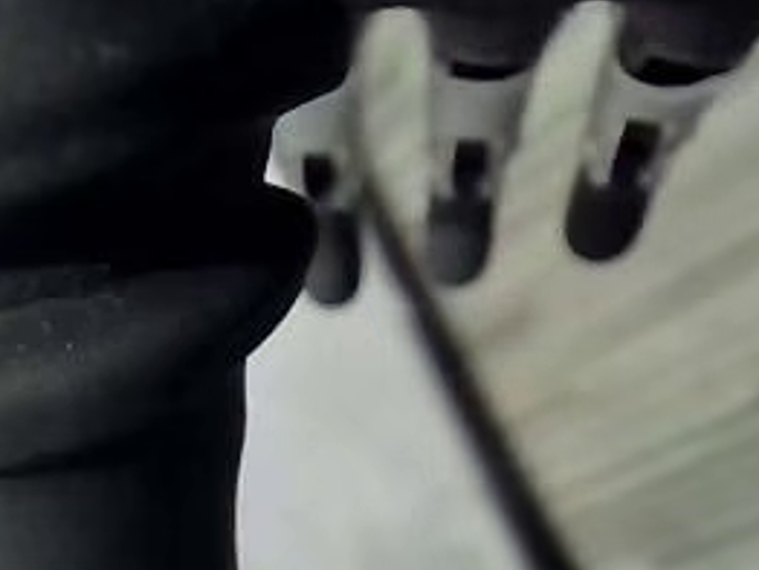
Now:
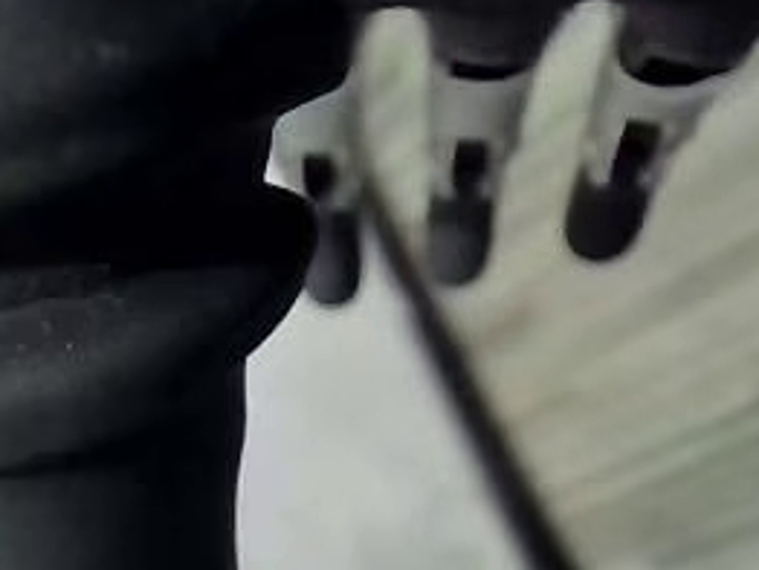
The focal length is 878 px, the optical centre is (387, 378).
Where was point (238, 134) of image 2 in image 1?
on the gripper
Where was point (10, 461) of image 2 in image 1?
on the gripper
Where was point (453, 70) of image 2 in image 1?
on the gripper
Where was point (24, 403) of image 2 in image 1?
on the gripper
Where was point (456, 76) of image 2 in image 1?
on the gripper
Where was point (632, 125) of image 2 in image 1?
on the gripper
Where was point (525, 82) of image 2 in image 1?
on the gripper
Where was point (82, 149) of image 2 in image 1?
on the gripper
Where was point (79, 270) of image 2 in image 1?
on the gripper
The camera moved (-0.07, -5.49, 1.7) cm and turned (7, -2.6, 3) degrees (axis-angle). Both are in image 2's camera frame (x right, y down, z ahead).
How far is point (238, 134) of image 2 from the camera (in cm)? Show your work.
Same point in image 1: it moves with the camera, so can't triangulate
Depth by eye ≈ 5.7 cm
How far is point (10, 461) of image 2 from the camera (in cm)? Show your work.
Same point in image 1: it moves with the camera, so can't triangulate
Depth by eye ≈ 5.8 cm
